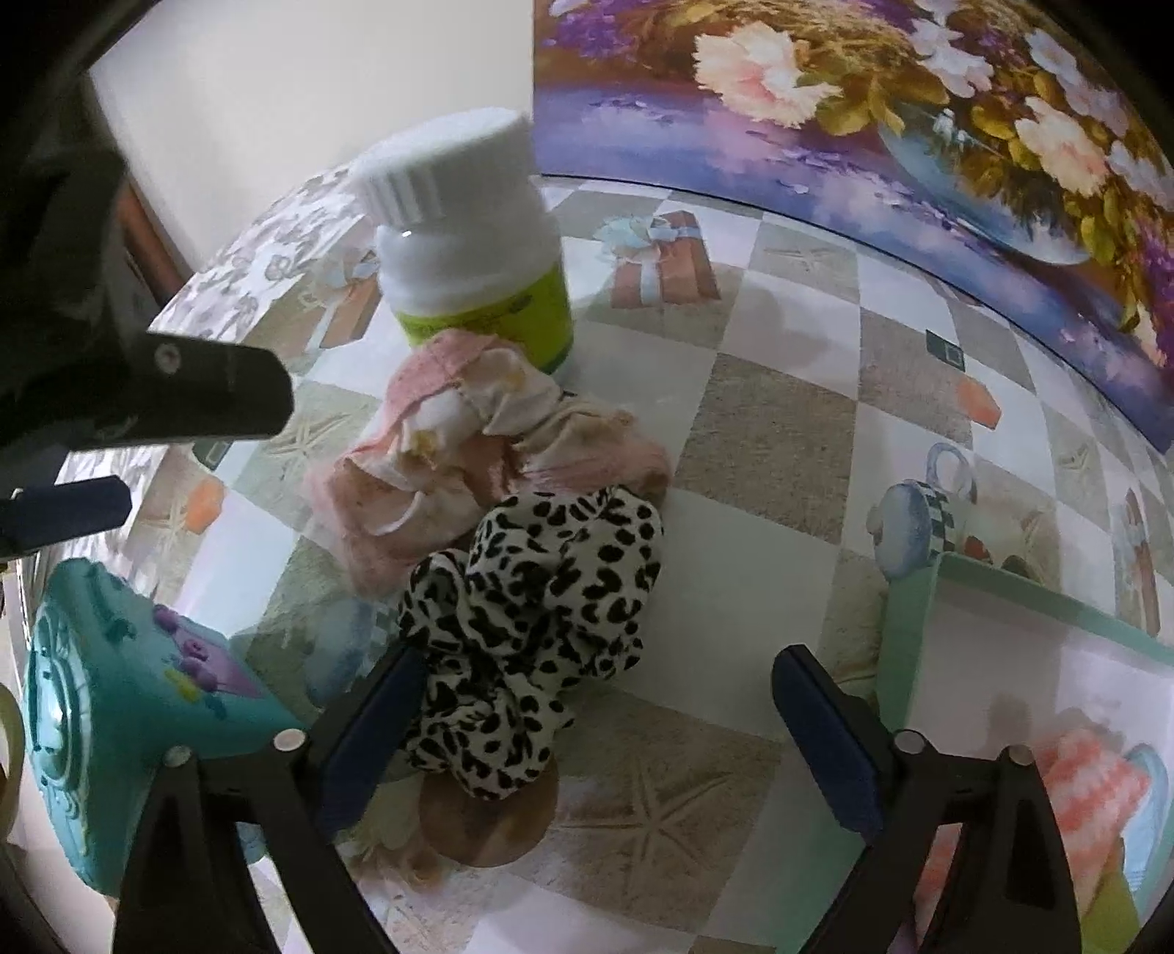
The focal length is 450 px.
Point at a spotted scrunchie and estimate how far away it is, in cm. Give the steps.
Pixel: (540, 607)
Edge pixels: (438, 552), (582, 677)
Size in pixels = √((582 - 438)² + (677 - 552)²) = 191 px
Actual size ≈ 4.8 cm
Distance from the camera = focal length × actual size / size in pixels = 450 × 4.8 / 191 = 11.3 cm
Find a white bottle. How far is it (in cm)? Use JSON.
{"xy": [467, 240], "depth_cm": 9.5}
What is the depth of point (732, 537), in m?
0.138
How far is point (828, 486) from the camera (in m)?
0.142
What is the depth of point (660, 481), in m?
0.139
